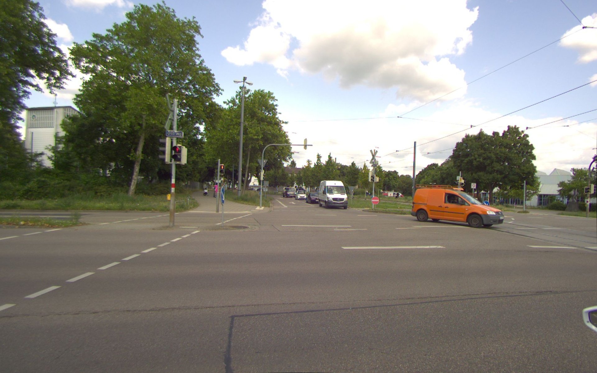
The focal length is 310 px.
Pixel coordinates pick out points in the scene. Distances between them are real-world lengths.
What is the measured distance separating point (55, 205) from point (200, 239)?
14016mm

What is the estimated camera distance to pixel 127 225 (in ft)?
32.9

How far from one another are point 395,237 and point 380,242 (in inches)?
43.4

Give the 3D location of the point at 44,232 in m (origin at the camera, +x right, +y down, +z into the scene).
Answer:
(-7.04, 1.14, 8.42)

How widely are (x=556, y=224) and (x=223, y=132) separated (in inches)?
1202

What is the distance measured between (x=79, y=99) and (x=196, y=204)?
9592 mm

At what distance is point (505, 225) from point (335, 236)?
409 inches

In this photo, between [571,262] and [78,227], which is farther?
[78,227]

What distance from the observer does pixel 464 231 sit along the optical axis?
451 inches

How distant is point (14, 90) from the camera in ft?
72.0

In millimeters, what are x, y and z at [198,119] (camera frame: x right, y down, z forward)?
(-7980, -5216, 23835)

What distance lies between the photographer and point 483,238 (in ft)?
31.9

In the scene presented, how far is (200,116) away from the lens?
2373 cm

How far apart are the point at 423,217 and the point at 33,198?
2467 cm

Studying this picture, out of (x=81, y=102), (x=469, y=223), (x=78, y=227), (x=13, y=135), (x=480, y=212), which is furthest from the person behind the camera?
(x=13, y=135)

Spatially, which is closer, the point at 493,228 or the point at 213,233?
the point at 213,233

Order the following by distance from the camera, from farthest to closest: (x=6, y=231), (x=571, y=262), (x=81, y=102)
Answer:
(x=81, y=102)
(x=6, y=231)
(x=571, y=262)

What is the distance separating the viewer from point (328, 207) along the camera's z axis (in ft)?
85.3

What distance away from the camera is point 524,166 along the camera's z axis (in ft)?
152

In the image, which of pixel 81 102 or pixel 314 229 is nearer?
pixel 314 229

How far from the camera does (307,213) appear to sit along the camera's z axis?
18262 millimetres

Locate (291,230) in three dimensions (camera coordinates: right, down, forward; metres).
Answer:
(-0.33, 1.36, 10.42)

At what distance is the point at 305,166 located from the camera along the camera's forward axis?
5870 centimetres
